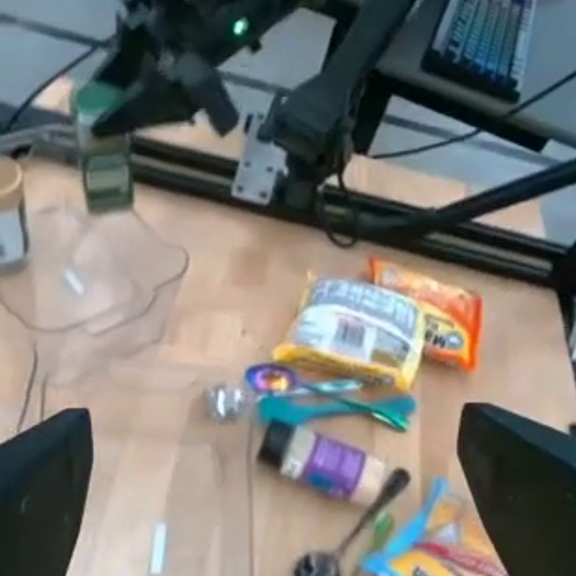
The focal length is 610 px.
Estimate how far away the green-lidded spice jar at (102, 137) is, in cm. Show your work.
Physical span ≈ 10.7 cm
Opposite edges: (94, 82), (113, 209)
Span in pixels = √((113 - 94)² + (209 - 82)²) = 128 px
Depth = focal length · physical span / span in pixels = 610 · 10.7 / 128 = 51.0 cm
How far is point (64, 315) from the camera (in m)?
0.639
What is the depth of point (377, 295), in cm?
64.9
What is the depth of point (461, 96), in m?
0.910
